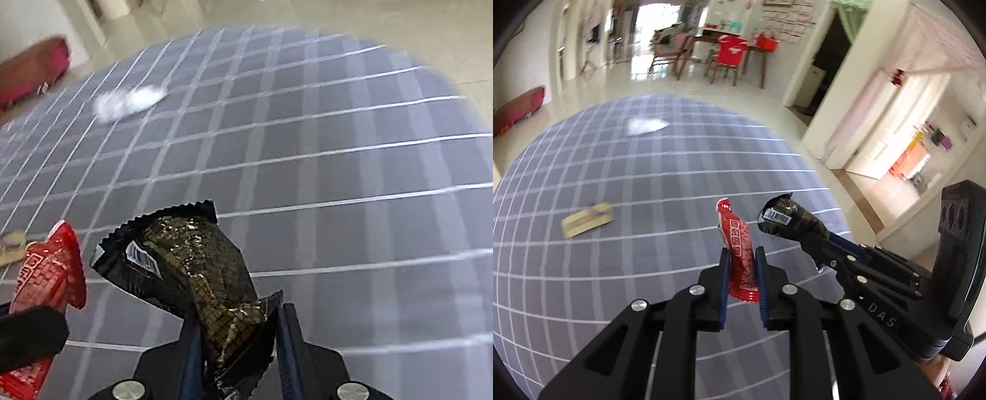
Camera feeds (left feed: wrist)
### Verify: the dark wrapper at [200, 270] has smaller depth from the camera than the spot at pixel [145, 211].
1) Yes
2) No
1)

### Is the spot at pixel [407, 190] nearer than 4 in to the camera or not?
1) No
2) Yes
1)

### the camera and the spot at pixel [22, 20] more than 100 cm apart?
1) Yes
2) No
1)

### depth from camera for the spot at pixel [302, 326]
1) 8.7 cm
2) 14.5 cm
2)

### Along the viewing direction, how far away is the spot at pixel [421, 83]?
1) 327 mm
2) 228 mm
2)

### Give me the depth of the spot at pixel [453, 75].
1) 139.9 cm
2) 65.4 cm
1)

